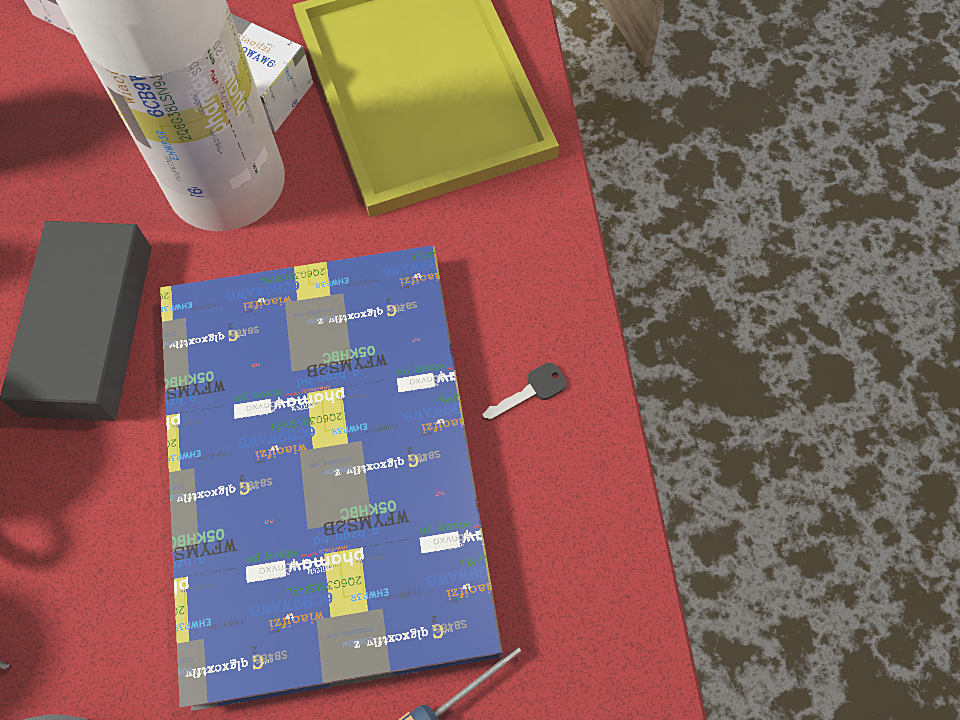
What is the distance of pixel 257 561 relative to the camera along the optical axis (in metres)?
0.54

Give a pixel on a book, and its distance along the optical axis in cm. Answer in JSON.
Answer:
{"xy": [319, 481], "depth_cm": 56.0}

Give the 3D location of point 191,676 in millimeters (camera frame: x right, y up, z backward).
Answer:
(-145, -159, -521)

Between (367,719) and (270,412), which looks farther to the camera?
(270,412)

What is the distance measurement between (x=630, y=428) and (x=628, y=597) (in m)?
0.10

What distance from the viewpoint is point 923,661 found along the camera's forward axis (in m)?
1.37

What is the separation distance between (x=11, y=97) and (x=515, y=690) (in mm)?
504

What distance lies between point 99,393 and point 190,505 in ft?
0.27

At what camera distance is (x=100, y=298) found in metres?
0.60

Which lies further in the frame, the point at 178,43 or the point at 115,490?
the point at 115,490

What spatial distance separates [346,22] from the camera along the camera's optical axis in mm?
707

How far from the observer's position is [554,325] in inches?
24.27

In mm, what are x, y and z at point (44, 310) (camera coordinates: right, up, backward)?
(-250, 28, -594)

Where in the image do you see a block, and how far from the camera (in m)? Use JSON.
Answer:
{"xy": [77, 321], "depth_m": 0.591}

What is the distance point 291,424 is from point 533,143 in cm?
24.1

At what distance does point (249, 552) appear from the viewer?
54.5 cm

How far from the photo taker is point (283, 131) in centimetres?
67.6

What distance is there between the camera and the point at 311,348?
591 millimetres
